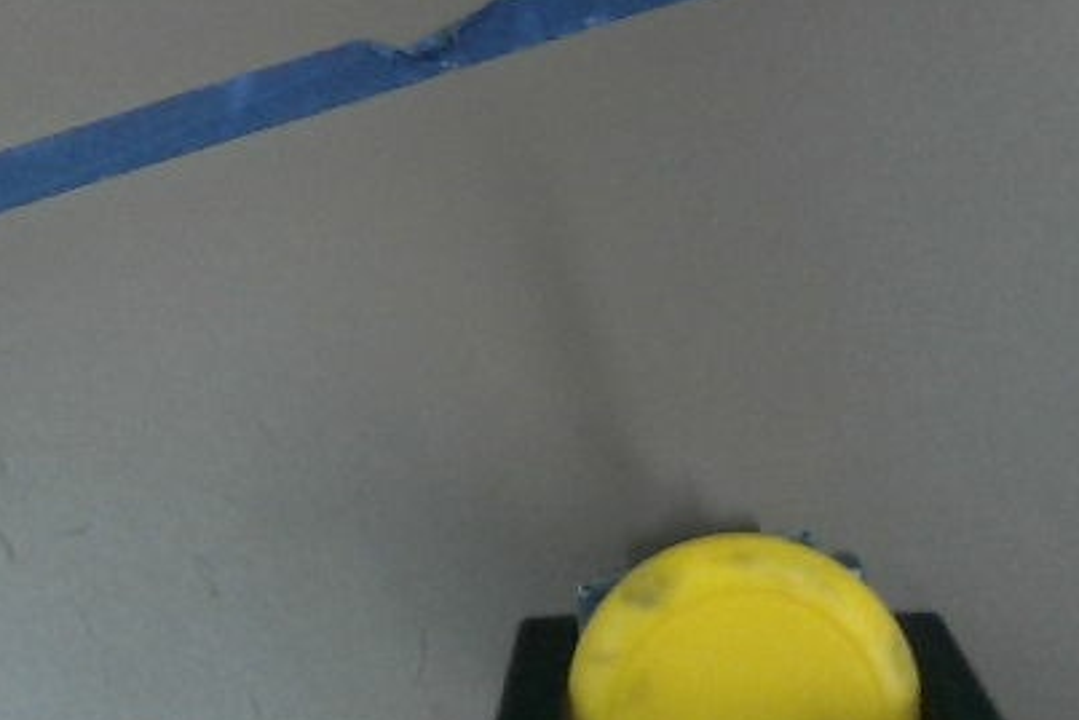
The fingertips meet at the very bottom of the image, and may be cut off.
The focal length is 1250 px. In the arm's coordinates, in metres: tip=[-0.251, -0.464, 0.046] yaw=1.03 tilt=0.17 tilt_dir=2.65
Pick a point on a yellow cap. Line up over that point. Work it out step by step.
Yellow cap: at (742, 673)
Going straight down, the gripper lands at: (728, 691)
Error right in the picture ≈ 0.000 m
Error up in the picture ≈ 0.008 m
Picture right, in the arm's axes = (cos(yaw), sin(yaw)) = (cos(1.03), sin(1.03)) = (0.515, 0.857)
Picture up, in the arm's axes = (-sin(yaw), cos(yaw)) = (-0.857, 0.515)
Move = error right · picture right + error up · picture up = 0.000 · (0.515, 0.857) + 0.008 · (-0.857, 0.515) = (-0.007, 0.004) m
Target = tip + move = (-0.251, -0.464) + (-0.007, 0.004) = (-0.258, -0.460) m
Distance to move = √((-0.007)² + 0.004²) = 0.008 m
Lined up already (within 0.02 m)? 0.008 < 0.02, so yes
